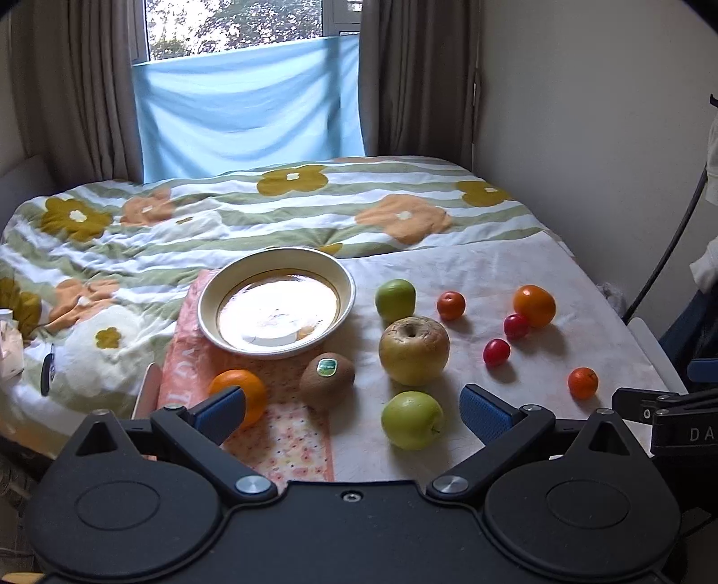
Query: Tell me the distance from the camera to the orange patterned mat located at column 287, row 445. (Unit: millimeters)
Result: 298
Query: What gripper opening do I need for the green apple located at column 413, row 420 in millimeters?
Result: 55
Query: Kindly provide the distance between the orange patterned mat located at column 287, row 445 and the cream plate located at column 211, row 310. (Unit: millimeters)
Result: 209
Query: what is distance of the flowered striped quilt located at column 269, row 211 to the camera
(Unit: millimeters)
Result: 1017
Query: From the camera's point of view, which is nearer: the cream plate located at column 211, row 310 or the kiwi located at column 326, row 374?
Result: kiwi
